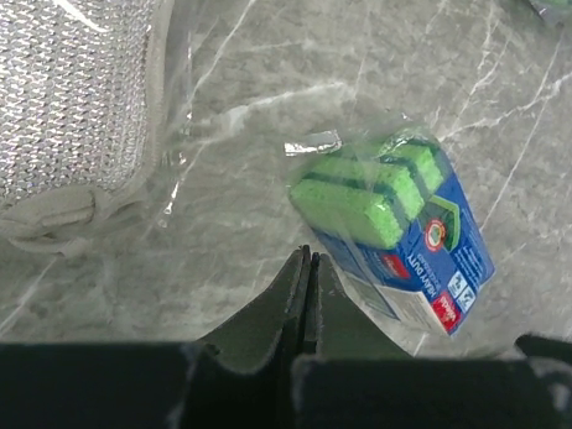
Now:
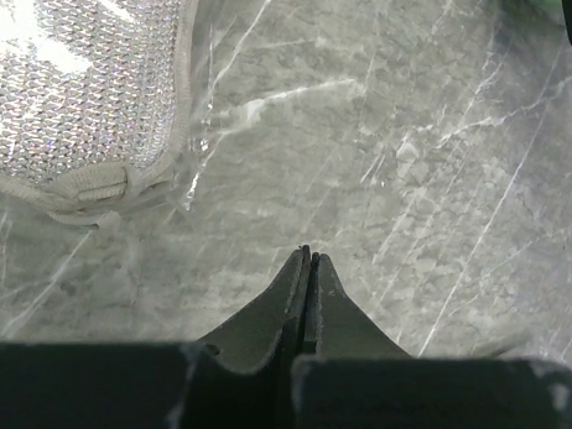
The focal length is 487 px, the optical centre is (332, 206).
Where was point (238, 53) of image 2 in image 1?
[220, 58]
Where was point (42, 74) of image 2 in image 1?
out of view
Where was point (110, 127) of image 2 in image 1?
[75, 149]
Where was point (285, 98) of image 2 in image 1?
[270, 104]
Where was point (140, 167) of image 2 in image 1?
[109, 189]
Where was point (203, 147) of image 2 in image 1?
[181, 160]
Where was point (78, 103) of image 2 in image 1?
[38, 123]
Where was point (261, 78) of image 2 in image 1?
[245, 83]
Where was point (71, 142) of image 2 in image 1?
[31, 166]
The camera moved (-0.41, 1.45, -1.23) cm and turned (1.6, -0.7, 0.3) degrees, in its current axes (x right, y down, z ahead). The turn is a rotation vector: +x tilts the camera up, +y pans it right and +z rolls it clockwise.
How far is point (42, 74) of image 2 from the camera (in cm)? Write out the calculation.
In image 1: out of view, so can't triangulate
Depth by eye ≈ 16.4 cm
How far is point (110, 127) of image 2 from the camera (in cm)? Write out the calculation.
In image 1: (75, 149)
Lens distortion: small
Corrected for the turn = (75, 149) rotated by (-1.6, 0.7, -0.3) degrees = (83, 164)
Shift in y = 164 - 127 = 37 px
Pixels from centre = 164 - 206 = -42 px
Depth = (focal length × move down - pixels from centre × move ahead) / shift = (487 × 1.45 - (-42) × (-1.23)) / 37 = (706.15 - 51.66) / 37 = 654.49 / 37 = 17.7 cm
